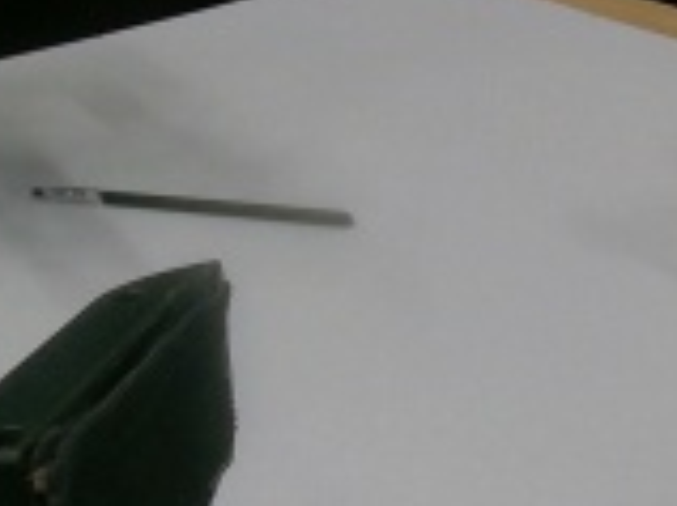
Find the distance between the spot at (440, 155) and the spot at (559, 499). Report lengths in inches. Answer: ~8.7 in
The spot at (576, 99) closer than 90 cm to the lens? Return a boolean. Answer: true
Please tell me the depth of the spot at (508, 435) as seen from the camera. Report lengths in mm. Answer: ~273 mm
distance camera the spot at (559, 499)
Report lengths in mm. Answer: ~249 mm
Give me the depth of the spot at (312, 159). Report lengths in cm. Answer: ~44.4 cm
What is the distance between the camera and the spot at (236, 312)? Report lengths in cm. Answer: ~34.7 cm
